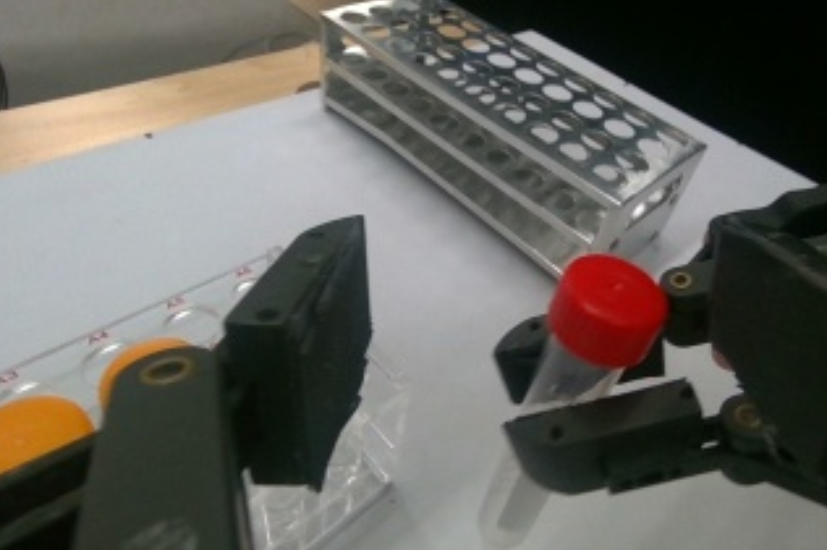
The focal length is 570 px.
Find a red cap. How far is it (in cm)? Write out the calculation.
Position in the image: (605, 315)
Edge pixels: (557, 286), (655, 335)
Apparent size = sqrt((655 - 557)^2 + (335 - 286)^2) = 110 px
Actual size: about 2.0 cm
Depth = focal length * actual size / apparent size = 570 * 2.0 / 110 = 10.4 cm
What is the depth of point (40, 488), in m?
0.059
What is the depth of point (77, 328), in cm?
25.6
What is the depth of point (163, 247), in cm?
30.0
